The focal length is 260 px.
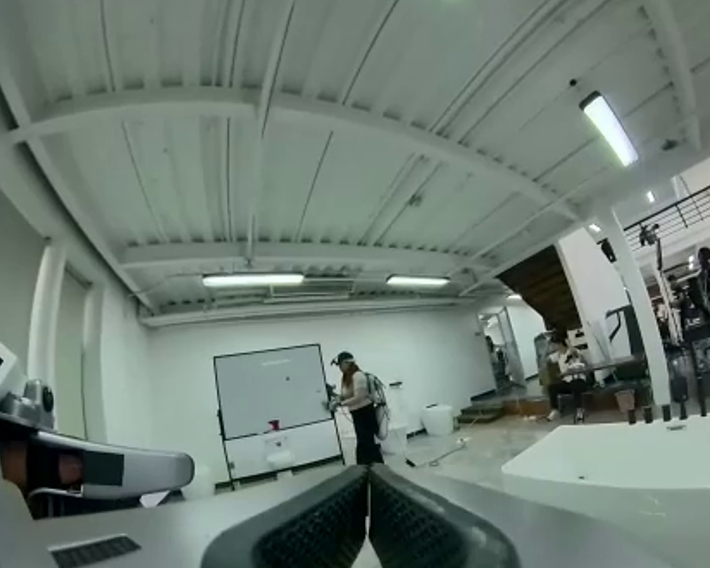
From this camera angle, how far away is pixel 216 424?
3141 millimetres

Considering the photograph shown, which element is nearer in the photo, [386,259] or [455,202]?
[455,202]

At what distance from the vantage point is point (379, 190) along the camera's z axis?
2.62 m

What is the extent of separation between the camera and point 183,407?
3081 millimetres

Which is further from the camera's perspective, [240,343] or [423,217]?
[240,343]

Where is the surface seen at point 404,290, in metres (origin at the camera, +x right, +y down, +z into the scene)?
(0.977, 0.107, 5.174)

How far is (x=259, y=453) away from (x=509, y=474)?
349.6 cm

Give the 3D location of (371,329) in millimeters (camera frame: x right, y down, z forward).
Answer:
(297, 825, 4685)

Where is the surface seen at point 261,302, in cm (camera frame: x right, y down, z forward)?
(-143.6, 24.7, 389.8)

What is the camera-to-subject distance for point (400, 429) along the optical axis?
11.380 ft

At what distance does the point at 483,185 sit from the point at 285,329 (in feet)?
11.26

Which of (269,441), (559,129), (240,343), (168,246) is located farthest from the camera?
(240,343)

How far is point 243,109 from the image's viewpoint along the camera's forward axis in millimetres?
1398

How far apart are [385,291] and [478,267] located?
1795mm

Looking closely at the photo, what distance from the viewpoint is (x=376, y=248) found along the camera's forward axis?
3.57m

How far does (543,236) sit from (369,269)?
9.871 feet

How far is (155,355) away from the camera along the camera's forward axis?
10.638 ft

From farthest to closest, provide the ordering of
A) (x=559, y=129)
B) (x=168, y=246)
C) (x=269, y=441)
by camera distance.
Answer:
(x=269, y=441), (x=168, y=246), (x=559, y=129)

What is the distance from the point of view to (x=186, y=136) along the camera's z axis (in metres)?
1.66

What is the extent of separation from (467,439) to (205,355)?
4157 mm

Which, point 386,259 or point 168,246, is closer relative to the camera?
point 168,246

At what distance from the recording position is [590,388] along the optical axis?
2.77m

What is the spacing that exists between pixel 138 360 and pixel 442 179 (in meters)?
4.27
